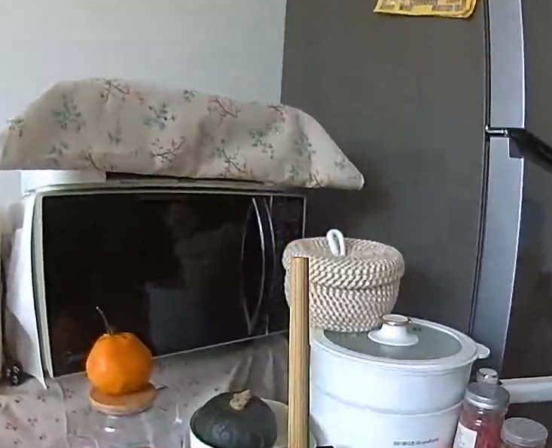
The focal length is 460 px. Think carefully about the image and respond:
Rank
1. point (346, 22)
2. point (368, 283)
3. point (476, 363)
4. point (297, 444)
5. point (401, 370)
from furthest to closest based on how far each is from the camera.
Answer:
point (346, 22) → point (476, 363) → point (368, 283) → point (401, 370) → point (297, 444)

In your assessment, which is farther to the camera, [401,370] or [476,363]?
[476,363]

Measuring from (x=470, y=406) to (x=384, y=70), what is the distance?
696 mm

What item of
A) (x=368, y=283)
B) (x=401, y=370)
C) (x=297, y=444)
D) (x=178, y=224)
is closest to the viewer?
(x=297, y=444)

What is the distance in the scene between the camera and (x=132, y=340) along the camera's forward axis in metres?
0.52

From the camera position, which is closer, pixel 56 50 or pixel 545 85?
pixel 545 85

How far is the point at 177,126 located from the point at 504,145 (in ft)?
1.74

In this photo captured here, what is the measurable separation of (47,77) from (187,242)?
0.50m

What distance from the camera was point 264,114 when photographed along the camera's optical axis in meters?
0.74

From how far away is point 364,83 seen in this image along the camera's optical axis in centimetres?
96.3

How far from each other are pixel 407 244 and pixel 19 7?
0.93 metres

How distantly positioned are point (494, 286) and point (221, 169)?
1.614 ft

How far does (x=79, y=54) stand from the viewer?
34.35 inches

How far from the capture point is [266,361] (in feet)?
2.74

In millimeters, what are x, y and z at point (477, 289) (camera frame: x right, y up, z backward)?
(355, -103, -756)

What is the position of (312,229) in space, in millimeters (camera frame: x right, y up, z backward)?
(83, -11, -1056)

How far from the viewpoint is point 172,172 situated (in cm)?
64.1

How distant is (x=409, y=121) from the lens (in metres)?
0.88

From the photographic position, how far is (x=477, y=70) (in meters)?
0.76

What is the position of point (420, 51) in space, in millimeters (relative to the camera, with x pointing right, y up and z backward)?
(276, 359, -855)

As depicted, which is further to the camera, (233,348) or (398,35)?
(398,35)

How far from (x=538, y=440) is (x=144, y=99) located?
0.66 m

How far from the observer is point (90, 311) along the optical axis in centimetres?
58.5
